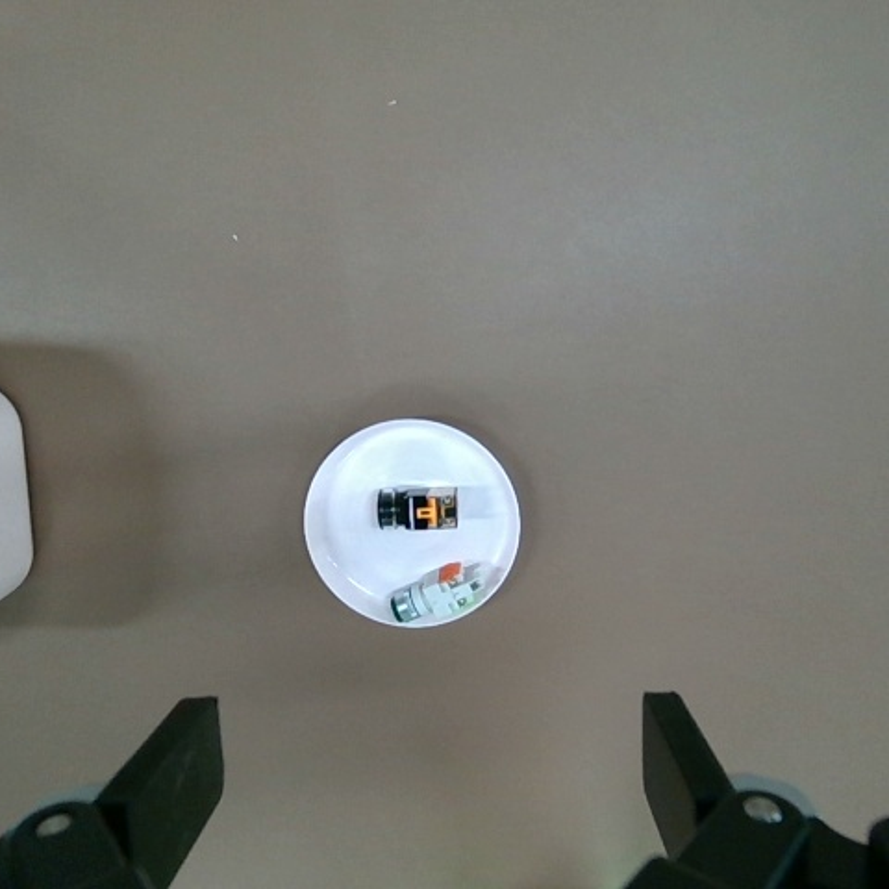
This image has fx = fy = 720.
> How far from the camera would you say the plate @ (345, 525) is?
A) 63 centimeters
B) 133 centimeters
A) 63 centimeters
> I need the width of the plate @ (345, 525).
A) 18 centimeters
B) 34 centimeters
A) 18 centimeters
> How far away does the switch @ (419, 506) sit from the point where this was shot?
A) 193 centimeters
B) 59 centimeters
C) 33 centimeters
D) 107 centimeters
B) 59 centimeters
